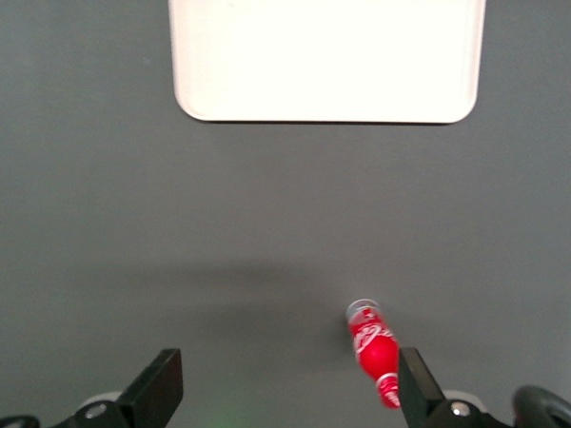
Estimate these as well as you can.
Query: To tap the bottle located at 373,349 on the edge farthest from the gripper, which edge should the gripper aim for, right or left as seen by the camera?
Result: right
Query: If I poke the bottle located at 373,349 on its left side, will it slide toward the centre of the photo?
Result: no
